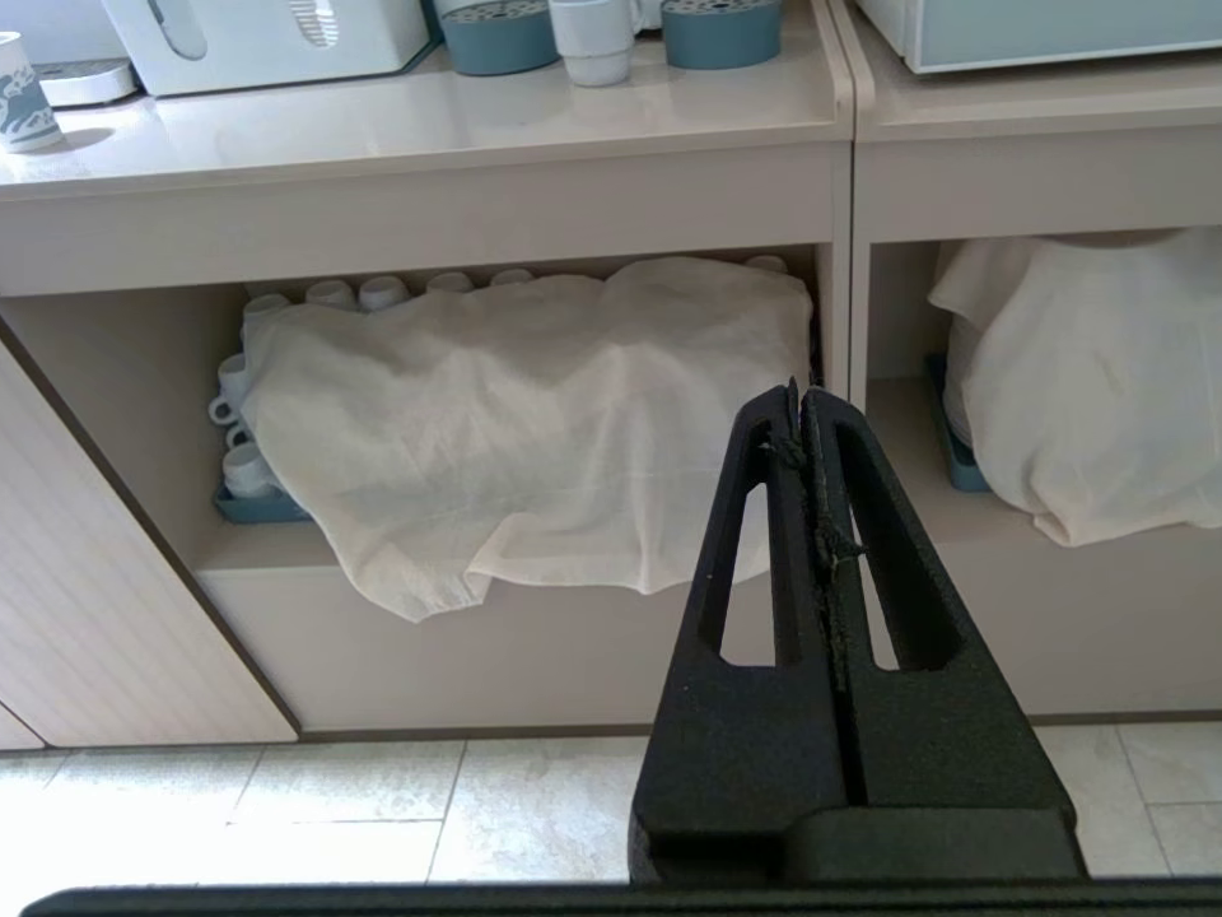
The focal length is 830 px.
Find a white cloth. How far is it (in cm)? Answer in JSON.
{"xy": [491, 424], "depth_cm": 96.8}
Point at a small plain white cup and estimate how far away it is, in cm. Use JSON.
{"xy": [385, 291], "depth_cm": 109.0}
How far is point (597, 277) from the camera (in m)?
1.07
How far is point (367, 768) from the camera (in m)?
1.23
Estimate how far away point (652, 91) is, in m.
0.76
